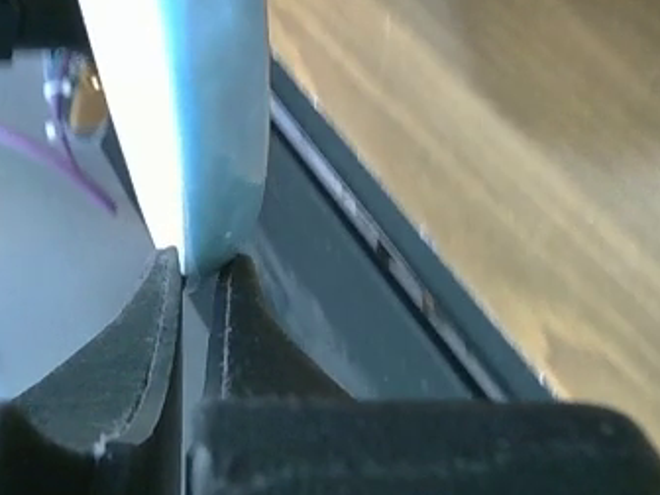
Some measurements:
Input: Is it the case that the spot at (x=605, y=77) is closer to the camera than the spot at (x=136, y=236)?
Output: yes
Input: please estimate depth for the spot at (x=315, y=175)
Output: 36 cm
Input: The spot at (x=293, y=203) is further than the spot at (x=570, y=293) by how much?
Output: 10 cm
Input: Checking: how far is the spot at (x=605, y=77) from the spot at (x=570, y=293)?
Output: 7 cm
Input: How far into the scene is the spot at (x=611, y=358), counting from the camera?
Output: 27 cm
Input: How far is the spot at (x=611, y=358) located from the spot at (x=315, y=175)?
Output: 15 cm
